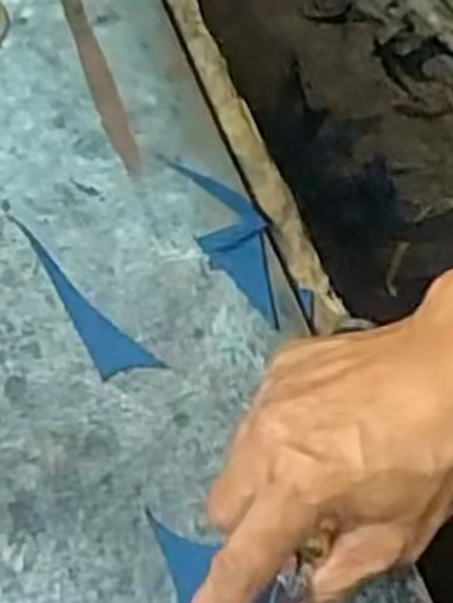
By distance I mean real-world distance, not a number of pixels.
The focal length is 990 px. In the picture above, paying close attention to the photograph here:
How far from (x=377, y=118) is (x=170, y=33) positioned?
1.181 m

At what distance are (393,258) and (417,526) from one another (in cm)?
122.2

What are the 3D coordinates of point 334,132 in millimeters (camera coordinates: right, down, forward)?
(180, -284, 1646)

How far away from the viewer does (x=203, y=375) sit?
45.2cm

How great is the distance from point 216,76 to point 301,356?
0.647 ft

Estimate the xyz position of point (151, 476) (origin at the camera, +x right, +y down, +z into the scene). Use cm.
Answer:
(-3.2, 7.4, 43.5)

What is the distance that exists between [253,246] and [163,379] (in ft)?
0.250

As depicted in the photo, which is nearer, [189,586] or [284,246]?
[189,586]

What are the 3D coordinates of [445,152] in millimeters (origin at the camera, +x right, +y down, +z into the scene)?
(361, -247, 1636)

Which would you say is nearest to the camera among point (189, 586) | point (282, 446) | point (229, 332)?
point (282, 446)

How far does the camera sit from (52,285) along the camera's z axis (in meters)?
0.470

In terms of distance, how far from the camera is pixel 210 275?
0.471 m

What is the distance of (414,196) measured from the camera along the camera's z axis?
5.297ft

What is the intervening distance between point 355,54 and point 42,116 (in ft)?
4.197

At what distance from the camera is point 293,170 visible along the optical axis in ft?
5.310

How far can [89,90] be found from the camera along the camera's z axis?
0.511 meters

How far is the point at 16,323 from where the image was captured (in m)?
0.462

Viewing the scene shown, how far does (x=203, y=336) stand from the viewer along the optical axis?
460 millimetres

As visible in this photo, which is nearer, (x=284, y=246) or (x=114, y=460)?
(x=114, y=460)

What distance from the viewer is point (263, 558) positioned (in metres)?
0.366

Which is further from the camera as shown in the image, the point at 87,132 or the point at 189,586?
the point at 87,132

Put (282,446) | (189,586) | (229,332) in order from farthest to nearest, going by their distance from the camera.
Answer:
1. (229,332)
2. (189,586)
3. (282,446)

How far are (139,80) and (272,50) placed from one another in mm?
1245
